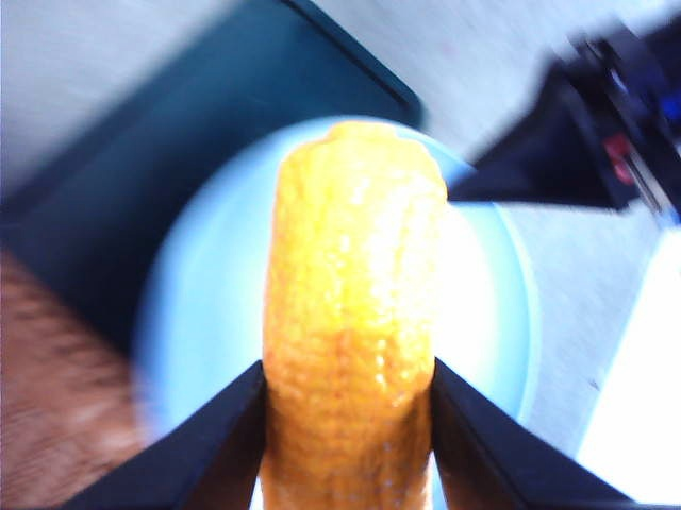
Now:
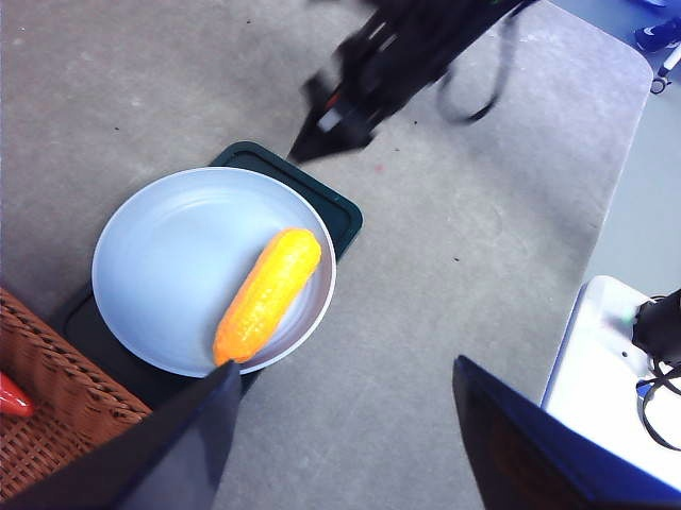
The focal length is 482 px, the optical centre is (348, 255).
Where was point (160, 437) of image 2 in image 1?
on the gripper
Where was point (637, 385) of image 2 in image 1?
out of view
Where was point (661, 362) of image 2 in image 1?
out of view
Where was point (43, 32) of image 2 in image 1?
out of view
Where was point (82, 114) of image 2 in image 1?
out of view
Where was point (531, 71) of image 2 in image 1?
out of view
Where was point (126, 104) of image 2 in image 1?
out of view
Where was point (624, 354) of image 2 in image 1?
out of view
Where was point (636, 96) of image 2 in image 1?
out of view
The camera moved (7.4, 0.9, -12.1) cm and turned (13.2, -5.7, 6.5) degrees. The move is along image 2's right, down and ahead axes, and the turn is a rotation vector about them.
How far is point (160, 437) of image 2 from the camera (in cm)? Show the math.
Match in image 1: it moves with the camera, so can't triangulate
Estimated depth ≈ 8.4 cm
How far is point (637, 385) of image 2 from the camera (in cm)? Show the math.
Match in image 1: out of view, so can't triangulate
Estimated depth ≈ 47.5 cm
